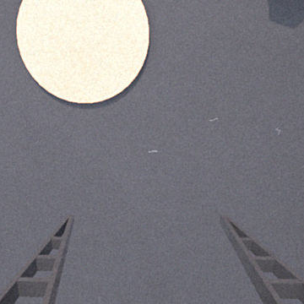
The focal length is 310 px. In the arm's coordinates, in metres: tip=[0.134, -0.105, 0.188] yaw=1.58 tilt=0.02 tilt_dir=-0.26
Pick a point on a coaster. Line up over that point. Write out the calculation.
Coaster: pixel (83, 46)
Spot straight below the gripper: (136, 144)
Offset right in the picture: about -0.039 m
Offset up in the picture: about 0.076 m
Picture right, in the arm's axes = (cos(yaw), sin(yaw)) = (cos(1.58), sin(1.58)) = (-0.009, 1.000)
Picture up, in the arm's axes = (-sin(yaw), cos(yaw)) = (-1.000, -0.009)
Move = offset right * picture right + offset up * picture up = -0.039 * (-0.009, 1.000) + 0.076 * (-1.000, -0.009) = (-0.076, -0.040) m
Target = tip + move = (0.134, -0.105) + (-0.076, -0.040) = (0.058, -0.145) m
Distance to move = sqrt((-0.076)^2 + (-0.040)^2) = 0.086 m
Lined up before the move (within 0.02 m)? 0.086 >= 0.02, so no
